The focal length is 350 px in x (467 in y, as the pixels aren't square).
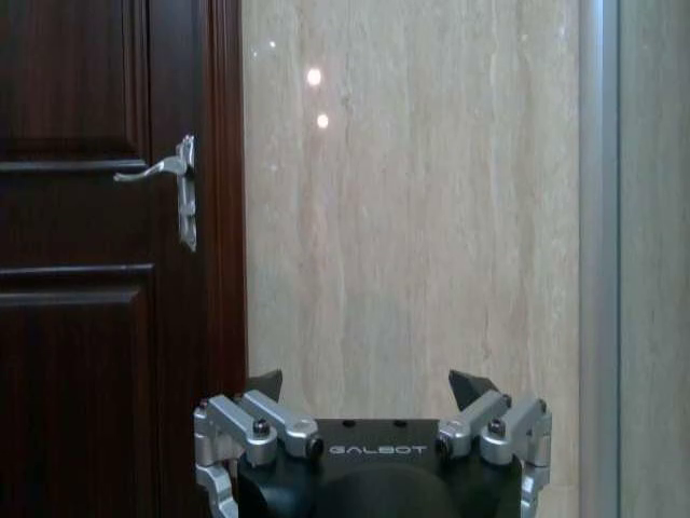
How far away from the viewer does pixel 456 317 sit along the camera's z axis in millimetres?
525

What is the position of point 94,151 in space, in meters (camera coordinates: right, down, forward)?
(-0.442, -0.143, 0.596)

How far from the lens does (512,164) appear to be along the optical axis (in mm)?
527

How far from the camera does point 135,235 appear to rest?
0.600 metres

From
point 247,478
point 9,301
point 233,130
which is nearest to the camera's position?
point 247,478

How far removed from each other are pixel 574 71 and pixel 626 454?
1.427 feet

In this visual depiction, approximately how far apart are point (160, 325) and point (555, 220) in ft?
2.166

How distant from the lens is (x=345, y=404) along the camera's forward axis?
1.705 ft

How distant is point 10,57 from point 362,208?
630 millimetres

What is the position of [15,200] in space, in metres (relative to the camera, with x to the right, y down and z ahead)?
(-0.573, -0.080, 0.591)

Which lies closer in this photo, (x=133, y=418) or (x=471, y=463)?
(x=471, y=463)

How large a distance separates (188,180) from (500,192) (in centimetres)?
50.6

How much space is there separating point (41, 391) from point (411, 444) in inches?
29.11

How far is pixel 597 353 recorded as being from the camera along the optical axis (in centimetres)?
50.7

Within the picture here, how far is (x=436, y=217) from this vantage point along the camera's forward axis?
52.3 centimetres

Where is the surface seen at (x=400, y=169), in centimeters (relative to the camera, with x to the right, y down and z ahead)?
(7.3, -10.3, 52.0)

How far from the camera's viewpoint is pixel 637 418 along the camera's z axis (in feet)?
1.727

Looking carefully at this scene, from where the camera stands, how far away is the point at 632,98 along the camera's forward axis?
0.496m

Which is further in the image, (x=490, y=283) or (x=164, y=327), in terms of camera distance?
(x=164, y=327)

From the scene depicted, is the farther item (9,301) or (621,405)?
(9,301)

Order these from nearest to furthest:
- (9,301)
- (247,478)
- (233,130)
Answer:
(247,478)
(233,130)
(9,301)

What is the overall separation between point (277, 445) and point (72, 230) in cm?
65.4

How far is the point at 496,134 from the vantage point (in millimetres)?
525
